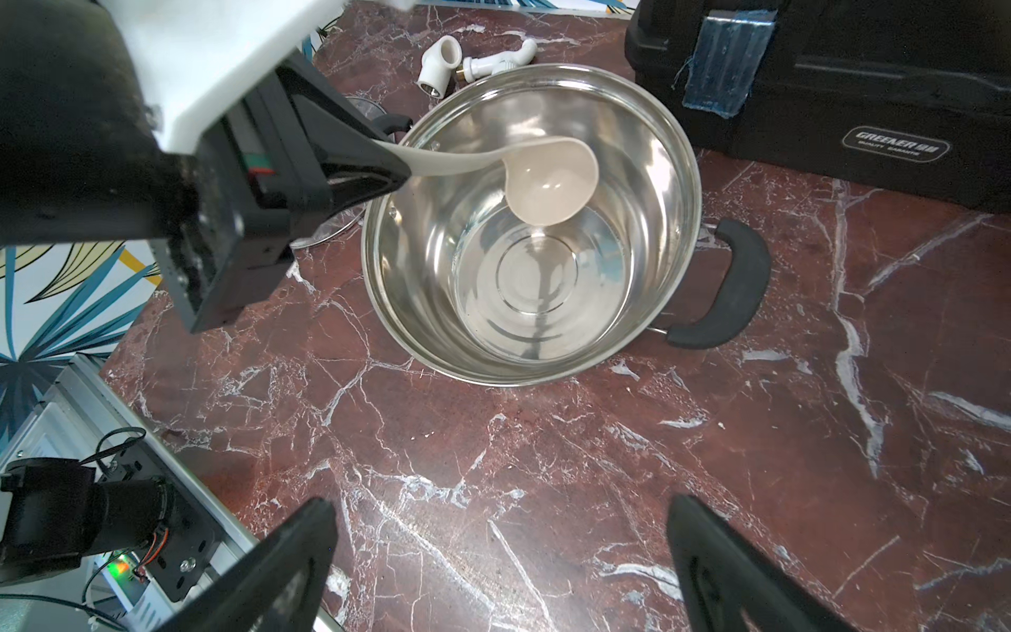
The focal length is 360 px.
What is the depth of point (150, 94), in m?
0.086
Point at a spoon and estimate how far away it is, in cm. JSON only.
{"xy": [553, 172], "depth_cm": 33.1}
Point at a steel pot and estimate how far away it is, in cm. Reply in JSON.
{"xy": [507, 301], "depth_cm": 37.6}
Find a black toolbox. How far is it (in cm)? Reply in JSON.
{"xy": [879, 99], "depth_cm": 24.5}
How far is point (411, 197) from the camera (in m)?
0.339
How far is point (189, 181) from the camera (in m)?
0.098
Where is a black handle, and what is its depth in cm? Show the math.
Position in the image: (745, 282)
Opposite edges: (699, 349), (755, 231)
Span in the image = √((755 - 699)² + (349 - 231)²) = 131 px
Physical span ≈ 7.6 cm
Distance = focal length · physical span / span in the image = 360 · 7.6 / 131 = 20.9 cm
